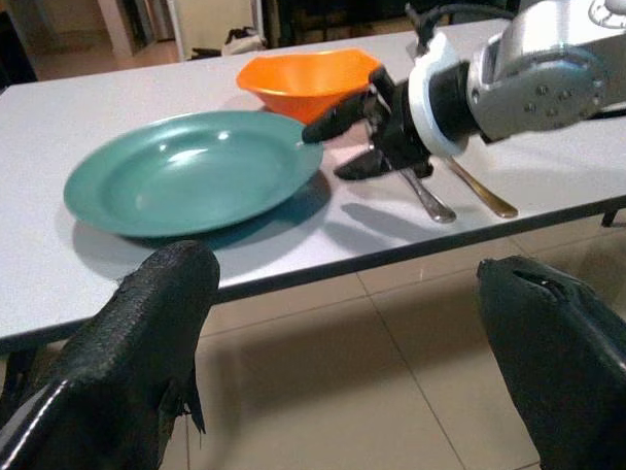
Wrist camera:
| 3D dist the gold utensil at (476, 190) to the silver spoon at (421, 190) | 47 mm |
| the spot at (620, 71) camera depth | 195 mm |
| line length the spot at (552, 277) to the spot at (80, 164) | 406 mm |
| the silver spoon at (421, 190) camera range | 371 mm |
| extra depth of the gold utensil at (476, 190) over the spot at (552, 277) | 286 mm |
| sensor-to-spot at (194, 258) distance | 89 mm |
| line length the spot at (470, 119) to the spot at (542, 327) | 200 mm |
| lens-to-spot at (80, 164) distance | 382 mm |
